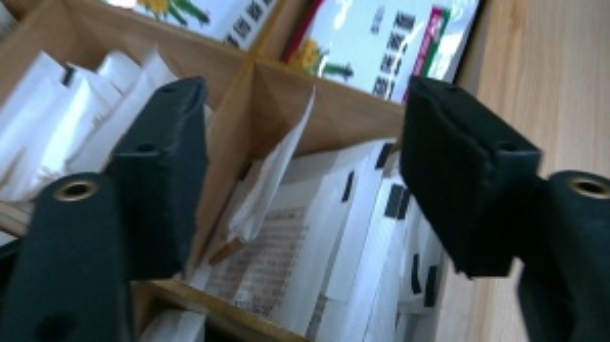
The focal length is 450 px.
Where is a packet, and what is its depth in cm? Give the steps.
Pixel: (383, 31)
Opposite edges: (312, 7), (460, 56)
Apparent size = √((460 − 312)² + (56 − 7)²) = 156 px
Physical size ≈ 5.8 cm
Distance = focal length × physical size ÷ apparent size = 450 × 5.8 ÷ 156 = 16.7 cm
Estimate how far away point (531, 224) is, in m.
0.074
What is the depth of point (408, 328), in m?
0.107
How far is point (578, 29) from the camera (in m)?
0.260
